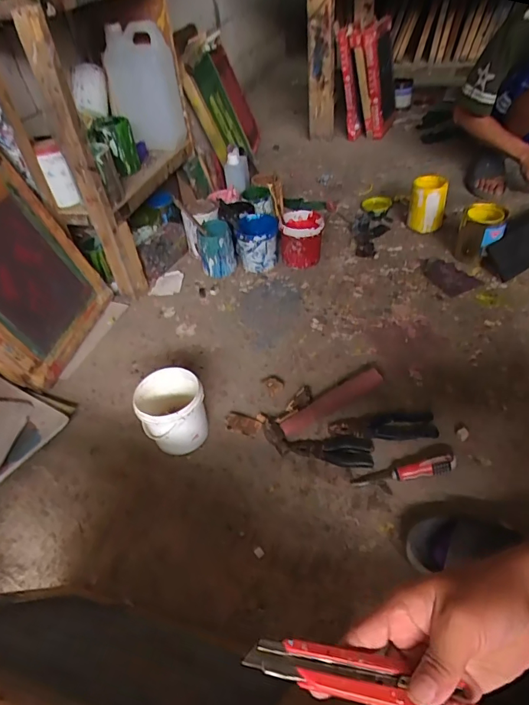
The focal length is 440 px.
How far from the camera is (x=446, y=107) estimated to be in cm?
169.1

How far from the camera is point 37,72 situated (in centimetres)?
83.5

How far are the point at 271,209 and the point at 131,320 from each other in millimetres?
507

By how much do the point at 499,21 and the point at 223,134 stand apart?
1113 millimetres

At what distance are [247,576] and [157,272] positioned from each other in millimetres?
853

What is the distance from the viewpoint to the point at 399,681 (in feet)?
0.98

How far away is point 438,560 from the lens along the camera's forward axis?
24.35 inches

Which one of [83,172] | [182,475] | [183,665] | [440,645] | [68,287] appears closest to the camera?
[440,645]

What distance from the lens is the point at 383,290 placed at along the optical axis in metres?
1.09

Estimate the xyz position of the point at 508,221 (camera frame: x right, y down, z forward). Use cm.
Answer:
(56.9, -30.6, 102.7)

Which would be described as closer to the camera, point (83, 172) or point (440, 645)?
point (440, 645)

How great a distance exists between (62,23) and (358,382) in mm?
1212

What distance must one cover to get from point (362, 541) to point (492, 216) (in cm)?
84.3

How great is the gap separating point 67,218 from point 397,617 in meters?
1.08

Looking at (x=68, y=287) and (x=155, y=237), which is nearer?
(x=68, y=287)

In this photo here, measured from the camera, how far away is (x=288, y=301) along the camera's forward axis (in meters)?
1.12

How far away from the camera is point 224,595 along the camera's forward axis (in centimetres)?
64.6

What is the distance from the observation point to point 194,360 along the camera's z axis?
1.00 meters

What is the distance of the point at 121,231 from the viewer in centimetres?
106.6

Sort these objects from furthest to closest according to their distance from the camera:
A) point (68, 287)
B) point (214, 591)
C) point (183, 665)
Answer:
point (68, 287) > point (214, 591) > point (183, 665)

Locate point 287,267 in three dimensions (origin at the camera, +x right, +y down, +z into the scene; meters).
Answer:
(0.063, -0.231, 1.195)

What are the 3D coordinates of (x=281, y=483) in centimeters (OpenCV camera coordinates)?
(2.9, 22.8, 76.7)

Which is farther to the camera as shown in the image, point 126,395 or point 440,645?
point 126,395
